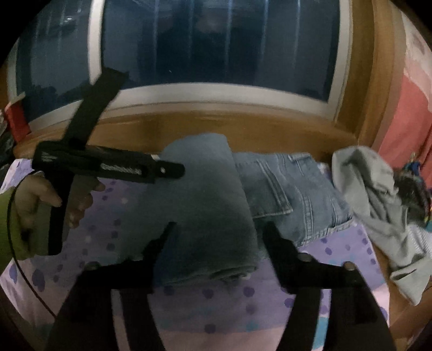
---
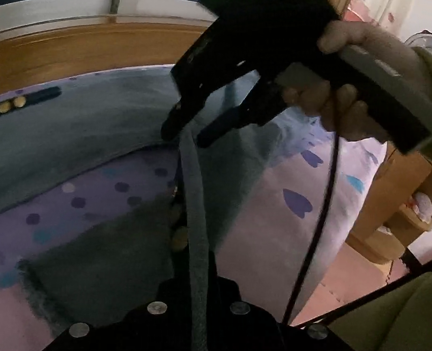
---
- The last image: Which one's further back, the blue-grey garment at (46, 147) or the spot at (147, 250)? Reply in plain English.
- The blue-grey garment at (46, 147), by depth.
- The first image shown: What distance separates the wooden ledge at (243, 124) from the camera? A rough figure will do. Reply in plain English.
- 39 centimetres.
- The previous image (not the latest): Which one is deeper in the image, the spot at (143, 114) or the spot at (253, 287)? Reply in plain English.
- I'd go with the spot at (143, 114).
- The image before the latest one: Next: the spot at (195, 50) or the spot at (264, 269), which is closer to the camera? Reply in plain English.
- The closer one is the spot at (264, 269).
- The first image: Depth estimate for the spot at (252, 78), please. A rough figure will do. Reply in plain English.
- The depth is 41 centimetres.
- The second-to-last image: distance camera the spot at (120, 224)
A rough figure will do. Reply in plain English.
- About 22 centimetres from the camera.
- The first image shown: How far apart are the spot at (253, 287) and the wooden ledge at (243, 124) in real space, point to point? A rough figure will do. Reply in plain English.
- Best guess: 35 centimetres.
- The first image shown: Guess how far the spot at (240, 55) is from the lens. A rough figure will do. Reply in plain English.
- The camera is 37 centimetres from the spot at (240, 55).
